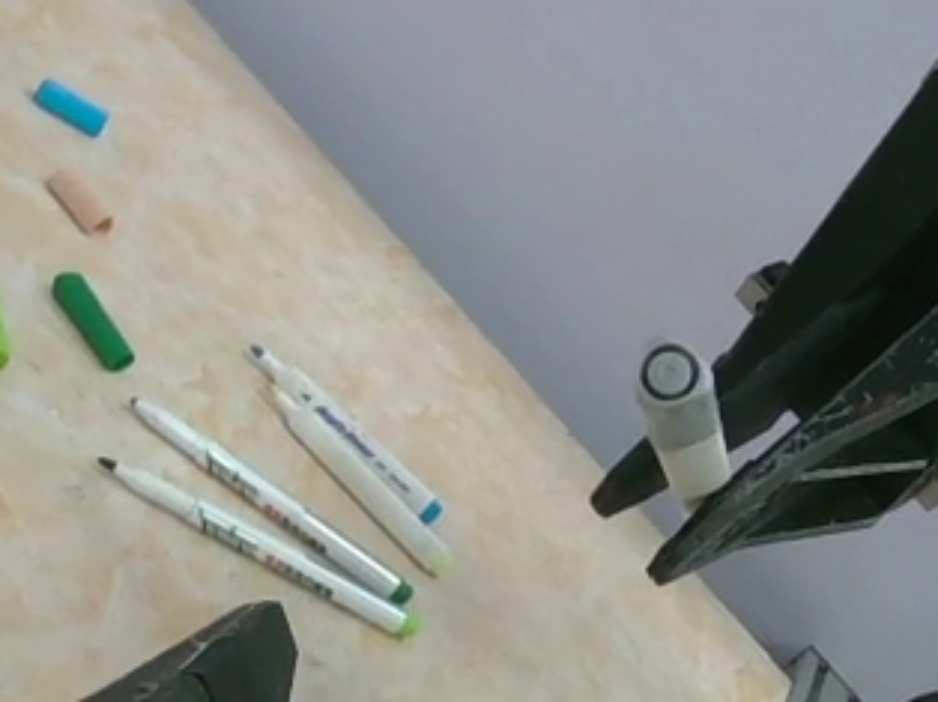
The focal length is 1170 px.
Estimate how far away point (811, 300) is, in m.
0.262
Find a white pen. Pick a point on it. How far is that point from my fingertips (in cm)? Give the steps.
Where the fingertips would meet: pixel (623, 633), depth ≈ 14.9 cm
White pen: pixel (324, 542), depth ≈ 45.7 cm
Forward = object depth − fingertip depth = 45.7 − 14.9 = 30.8 cm
Right of the fingertips ≈ -11.5 cm
Down from the fingertips ≈ 0.4 cm
Total distance = √(forward² + right² + down²) = √(30.8² + (-11.5)² + 0.4²) = 32.9 cm
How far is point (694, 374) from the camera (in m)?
0.182
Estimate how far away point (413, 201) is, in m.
0.802
